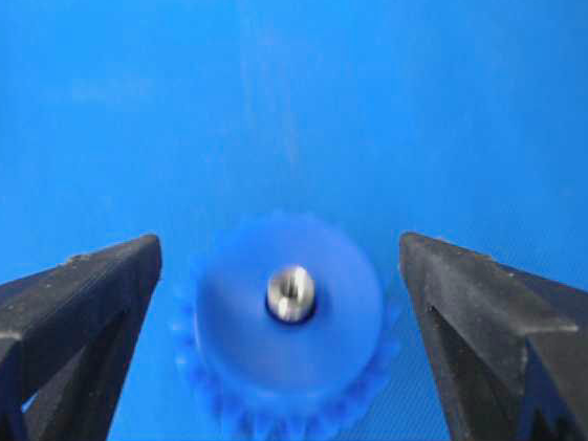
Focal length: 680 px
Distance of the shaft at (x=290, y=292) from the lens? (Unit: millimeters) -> 173 millimeters
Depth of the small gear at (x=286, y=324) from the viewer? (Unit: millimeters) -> 174 millimeters
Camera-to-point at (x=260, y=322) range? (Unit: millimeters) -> 173 millimeters
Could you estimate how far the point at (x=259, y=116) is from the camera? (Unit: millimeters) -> 248 millimeters
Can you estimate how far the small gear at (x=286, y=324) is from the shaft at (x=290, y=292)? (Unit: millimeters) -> 8 millimeters
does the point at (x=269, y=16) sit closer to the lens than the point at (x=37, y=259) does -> no
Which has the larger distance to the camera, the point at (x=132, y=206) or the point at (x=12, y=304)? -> the point at (x=132, y=206)
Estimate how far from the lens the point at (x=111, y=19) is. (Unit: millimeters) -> 259 millimeters
